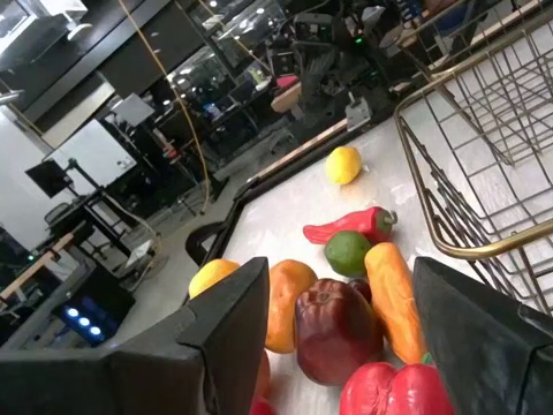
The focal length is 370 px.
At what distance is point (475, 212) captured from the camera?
0.330m

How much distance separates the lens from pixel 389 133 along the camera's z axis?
61.8cm

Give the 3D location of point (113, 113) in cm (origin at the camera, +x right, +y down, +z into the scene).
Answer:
(-187.1, -108.4, 446.7)

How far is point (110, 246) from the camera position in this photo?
4.531 metres

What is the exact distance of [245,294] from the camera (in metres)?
0.081

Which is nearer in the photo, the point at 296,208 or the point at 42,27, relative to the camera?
the point at 296,208

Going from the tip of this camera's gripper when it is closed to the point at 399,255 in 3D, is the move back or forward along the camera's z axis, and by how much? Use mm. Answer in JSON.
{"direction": "forward", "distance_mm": 201}

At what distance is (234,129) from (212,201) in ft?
3.064

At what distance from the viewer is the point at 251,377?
0.086 metres

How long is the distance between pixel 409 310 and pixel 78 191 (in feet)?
16.120

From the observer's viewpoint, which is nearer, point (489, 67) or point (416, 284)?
point (416, 284)

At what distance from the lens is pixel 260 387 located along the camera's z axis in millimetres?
299

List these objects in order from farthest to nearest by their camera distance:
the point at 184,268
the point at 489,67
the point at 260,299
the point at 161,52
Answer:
the point at 161,52 → the point at 184,268 → the point at 489,67 → the point at 260,299

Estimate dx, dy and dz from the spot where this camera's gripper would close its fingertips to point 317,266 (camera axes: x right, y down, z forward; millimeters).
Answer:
(29, 49, 324)

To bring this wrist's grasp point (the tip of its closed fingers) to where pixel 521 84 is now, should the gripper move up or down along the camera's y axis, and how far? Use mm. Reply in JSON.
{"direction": "up", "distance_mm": 181}

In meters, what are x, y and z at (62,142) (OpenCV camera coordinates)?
(-2.565, -0.784, 4.701)

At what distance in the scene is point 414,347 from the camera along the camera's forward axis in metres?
0.243

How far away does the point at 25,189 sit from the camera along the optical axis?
4335 millimetres

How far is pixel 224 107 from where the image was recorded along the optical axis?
14.586 ft

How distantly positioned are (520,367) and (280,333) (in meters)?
0.268

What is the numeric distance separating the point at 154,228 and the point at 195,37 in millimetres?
2365

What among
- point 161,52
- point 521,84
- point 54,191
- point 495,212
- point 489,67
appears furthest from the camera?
point 161,52

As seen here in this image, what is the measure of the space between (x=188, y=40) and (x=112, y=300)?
2861 millimetres

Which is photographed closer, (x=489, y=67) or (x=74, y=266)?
(x=489, y=67)

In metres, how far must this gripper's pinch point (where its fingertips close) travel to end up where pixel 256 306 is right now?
0.031

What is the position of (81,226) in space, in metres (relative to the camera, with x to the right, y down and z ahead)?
(-1.996, 0.197, 3.986)

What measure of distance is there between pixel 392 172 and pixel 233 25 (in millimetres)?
4165
